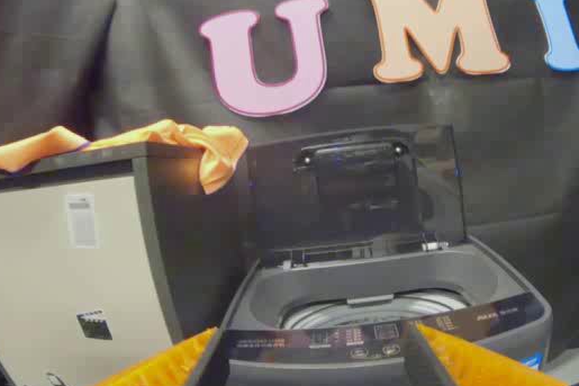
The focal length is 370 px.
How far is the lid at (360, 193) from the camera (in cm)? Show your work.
Actual size ≈ 35.8 cm
Opposite edges: (252, 204), (460, 183)
Size in the image = √((460 - 252)² + (204 - 183)²) = 209 px
Distance = focal length × actual size / size in the image = 370 × 35.8 / 209 = 63.4 cm
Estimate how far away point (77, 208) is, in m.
0.300
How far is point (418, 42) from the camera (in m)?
0.838
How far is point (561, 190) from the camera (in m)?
0.882
